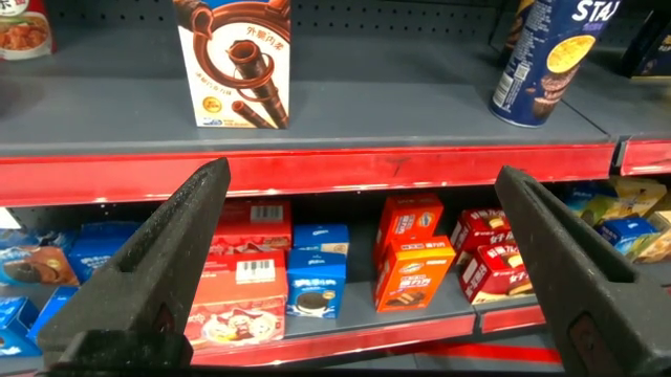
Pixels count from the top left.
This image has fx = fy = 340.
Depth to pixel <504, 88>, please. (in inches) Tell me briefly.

In this image, the depth of pixel <504, 88> is roughly 14.9 inches.

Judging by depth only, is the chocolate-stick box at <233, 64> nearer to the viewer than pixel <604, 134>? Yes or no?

Yes

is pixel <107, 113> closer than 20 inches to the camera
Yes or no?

Yes

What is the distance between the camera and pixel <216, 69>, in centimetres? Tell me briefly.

The estimated depth of pixel <216, 69> from the camera is 28.2 centimetres.

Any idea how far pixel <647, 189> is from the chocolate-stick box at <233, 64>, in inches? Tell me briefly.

The vector from pixel <647, 189> to the chocolate-stick box at <233, 64> has a length of 35.7 inches.

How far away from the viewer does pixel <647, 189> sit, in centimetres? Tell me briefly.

Relative to the camera, pixel <647, 189> sits at a depth of 74.7 centimetres.

